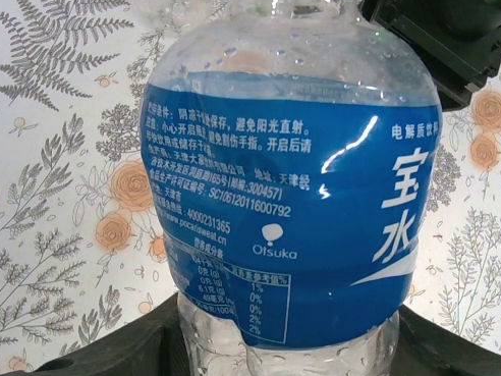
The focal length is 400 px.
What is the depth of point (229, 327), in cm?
8.6
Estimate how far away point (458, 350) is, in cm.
8.3
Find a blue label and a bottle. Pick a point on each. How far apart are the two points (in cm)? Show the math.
Blue label: pixel (290, 201), depth ~ 6.5 cm
Bottle: pixel (290, 119), depth ~ 6.1 cm
Gap across the image ~ 1.2 cm
Depth gap = 6.5 - 6.1 = 0.4 cm
Distance = sqrt(gap across the image**2 + depth gap**2) = sqrt(1.2**2 + 0.4**2) = 1.3 cm
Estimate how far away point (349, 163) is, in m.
0.06
